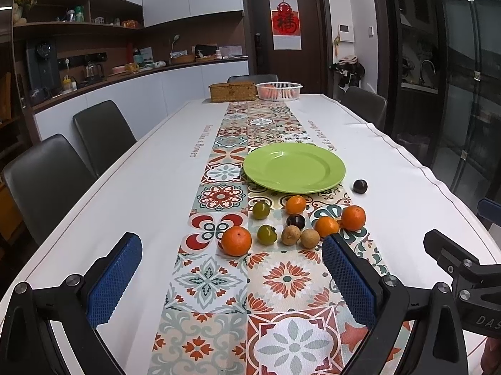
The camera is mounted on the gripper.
If the robot picked up the green plate at x=282, y=167 and carried it to the green fruit at x=266, y=233, would that object end up farther from the camera or closer to it than where it started? -> closer
Along the camera's axes, how far is it from the wicker box at x=237, y=90 to the green plate at x=282, y=167 in each of left/right, up/down and forward/back? Give it in inches. -> right by 3.2, down by 17.4, back by 26.7
Given a 1 inch finger opening, is the orange at x=237, y=239 too wide? -> yes
If the gripper picked up the orange at x=237, y=239, would it bring it closer to the camera or farther from the camera to place it at the green plate at x=282, y=167? -> farther
Relative to where the orange at x=237, y=239 is in the frame, is the wicker box at x=237, y=90 up or down? -> up
